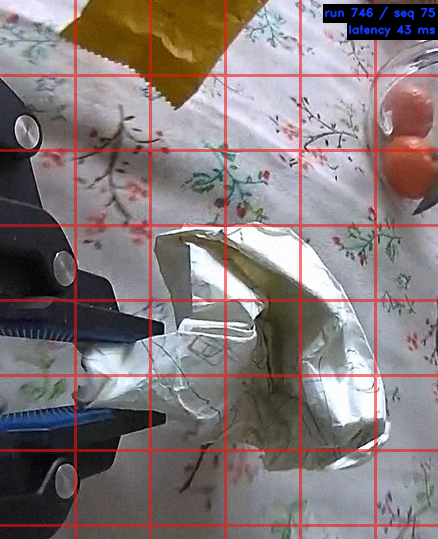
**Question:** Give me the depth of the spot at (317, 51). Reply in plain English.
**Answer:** It's about 10.3 inches away.

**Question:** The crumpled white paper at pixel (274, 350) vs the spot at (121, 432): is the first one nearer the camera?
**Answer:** nope

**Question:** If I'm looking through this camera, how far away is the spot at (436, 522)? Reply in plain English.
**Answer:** Its depth is about 7.8 inches.

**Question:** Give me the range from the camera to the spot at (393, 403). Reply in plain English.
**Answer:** 8.1 inches from the camera.

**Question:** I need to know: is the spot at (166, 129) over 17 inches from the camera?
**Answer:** nope

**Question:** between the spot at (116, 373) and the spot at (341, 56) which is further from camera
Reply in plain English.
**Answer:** the spot at (341, 56)

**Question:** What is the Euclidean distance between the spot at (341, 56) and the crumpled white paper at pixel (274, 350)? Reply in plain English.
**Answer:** Looks like 9.4 inches.

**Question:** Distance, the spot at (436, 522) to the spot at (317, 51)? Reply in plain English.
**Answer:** Approximately 11.6 inches.

